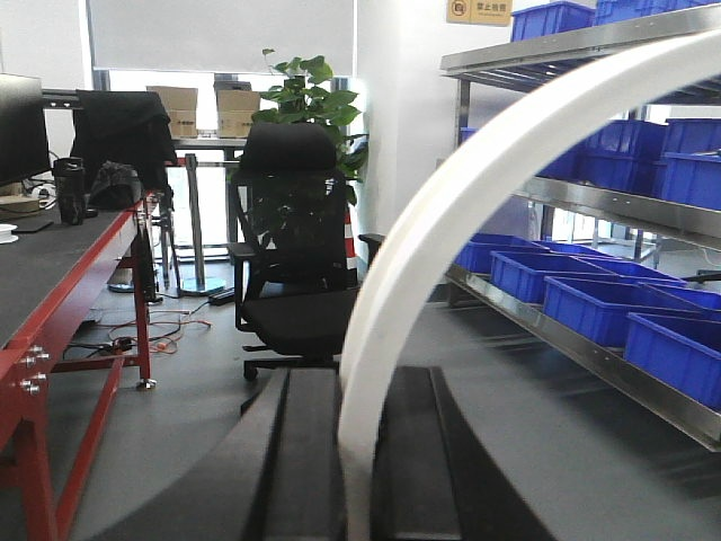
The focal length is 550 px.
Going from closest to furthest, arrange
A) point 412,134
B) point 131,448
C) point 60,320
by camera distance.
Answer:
point 60,320, point 131,448, point 412,134

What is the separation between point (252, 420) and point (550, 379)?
8.387ft

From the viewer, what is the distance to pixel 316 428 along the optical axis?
0.087 metres

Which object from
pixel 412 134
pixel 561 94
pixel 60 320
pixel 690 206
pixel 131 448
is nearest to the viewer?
pixel 561 94

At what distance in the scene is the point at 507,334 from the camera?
2.874 m

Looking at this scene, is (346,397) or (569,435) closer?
(346,397)

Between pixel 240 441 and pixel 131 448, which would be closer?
pixel 240 441

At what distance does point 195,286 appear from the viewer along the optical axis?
11.420 ft

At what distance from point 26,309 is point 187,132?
7.770 feet

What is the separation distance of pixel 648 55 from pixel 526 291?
7.768ft

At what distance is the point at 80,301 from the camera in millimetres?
1239

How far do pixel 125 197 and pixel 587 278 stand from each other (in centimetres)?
186.2

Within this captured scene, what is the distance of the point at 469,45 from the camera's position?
302.4 cm

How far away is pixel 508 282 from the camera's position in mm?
2442

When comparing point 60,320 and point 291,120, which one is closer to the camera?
point 60,320

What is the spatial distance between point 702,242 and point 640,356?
436 millimetres

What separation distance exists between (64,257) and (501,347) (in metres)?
2.017

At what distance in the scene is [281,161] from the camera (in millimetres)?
2217

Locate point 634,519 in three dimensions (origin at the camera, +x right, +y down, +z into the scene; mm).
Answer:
(839, 791, 1621)

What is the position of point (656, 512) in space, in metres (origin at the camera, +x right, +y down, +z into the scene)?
(0.918, 0.786, 1.650)

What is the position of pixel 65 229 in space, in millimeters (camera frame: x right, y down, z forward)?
(-859, -51, 1734)

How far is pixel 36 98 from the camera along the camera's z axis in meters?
1.826

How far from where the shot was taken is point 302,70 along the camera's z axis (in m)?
3.499
